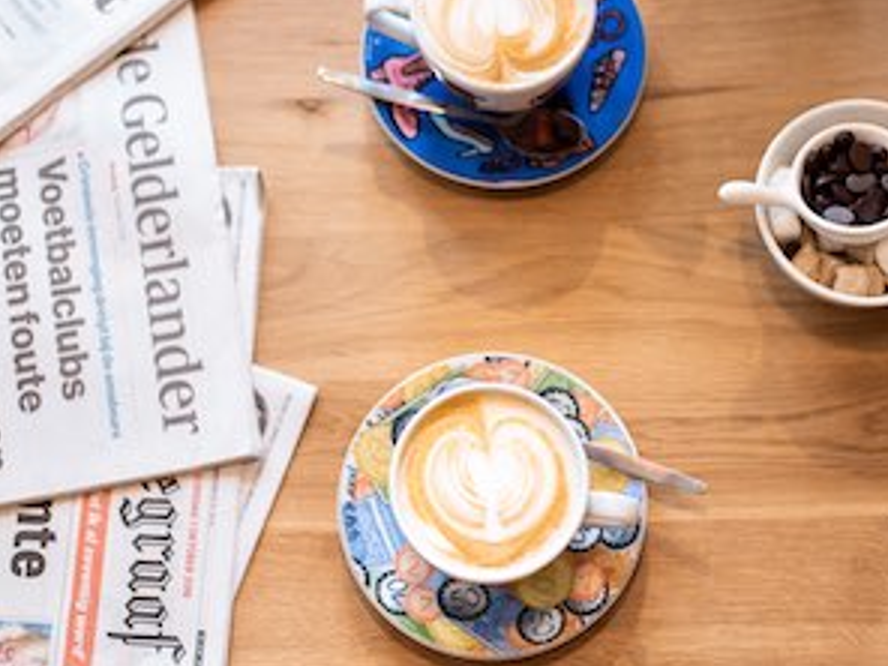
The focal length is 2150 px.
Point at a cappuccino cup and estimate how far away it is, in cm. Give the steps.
Pixel: (496, 484)
Endpoints: (391, 460), (640, 520)
Size in the image = √((640 - 391)² + (520 - 460)²) = 256 px
Actual size ≈ 11.6 cm
Distance = focal length · actual size / size in the image = 2150 · 11.6 / 256 = 97.4 cm
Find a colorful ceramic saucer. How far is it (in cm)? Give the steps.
Pixel: (463, 601)
Endpoints: (379, 403), (577, 637)
Size in the image = √((577 - 379)² + (637 - 403)²) = 307 px
Actual size ≈ 14.3 cm
Distance = focal length · actual size / size in the image = 2150 · 14.3 / 307 = 100.1 cm
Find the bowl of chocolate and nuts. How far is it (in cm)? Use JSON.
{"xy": [862, 202], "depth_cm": 101.8}
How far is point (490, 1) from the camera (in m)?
1.039
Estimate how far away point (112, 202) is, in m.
1.077
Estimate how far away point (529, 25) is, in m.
1.036
